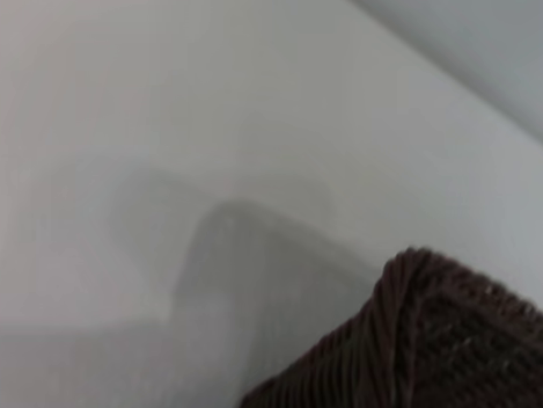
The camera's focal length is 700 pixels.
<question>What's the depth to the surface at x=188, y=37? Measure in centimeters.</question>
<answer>I'd say 31.1 centimeters.</answer>
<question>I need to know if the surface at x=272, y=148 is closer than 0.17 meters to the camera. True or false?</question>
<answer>false</answer>
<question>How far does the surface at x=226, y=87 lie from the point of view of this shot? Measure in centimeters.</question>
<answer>31.6 centimeters from the camera.</answer>
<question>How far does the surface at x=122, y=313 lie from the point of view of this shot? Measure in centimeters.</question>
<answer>Maybe 25.3 centimeters.</answer>
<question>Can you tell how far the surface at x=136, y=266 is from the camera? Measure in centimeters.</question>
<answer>It's 26.2 centimeters away.</answer>
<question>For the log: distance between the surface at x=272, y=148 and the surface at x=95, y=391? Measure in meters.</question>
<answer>0.135 meters</answer>
